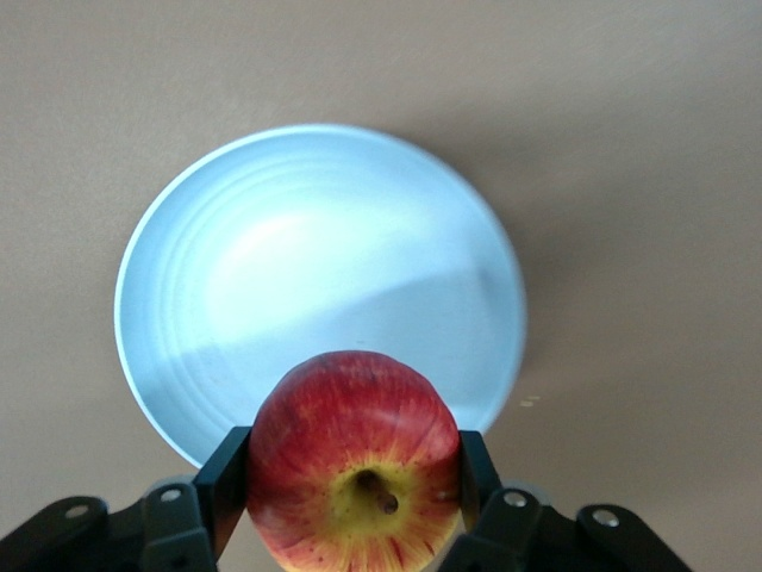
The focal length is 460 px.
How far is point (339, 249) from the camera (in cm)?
23.8
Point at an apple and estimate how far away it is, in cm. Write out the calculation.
Pixel: (351, 417)
Opposite edges: (248, 461), (458, 461)
Apparent span = 458 - 248 = 210 px
True span ≈ 6.3 cm
Depth = focal length × true span / apparent span = 460 × 6.3 / 210 = 13.8 cm
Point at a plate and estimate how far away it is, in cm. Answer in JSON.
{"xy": [298, 262], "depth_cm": 23.9}
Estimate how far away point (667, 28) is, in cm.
22.4
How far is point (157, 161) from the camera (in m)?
0.226
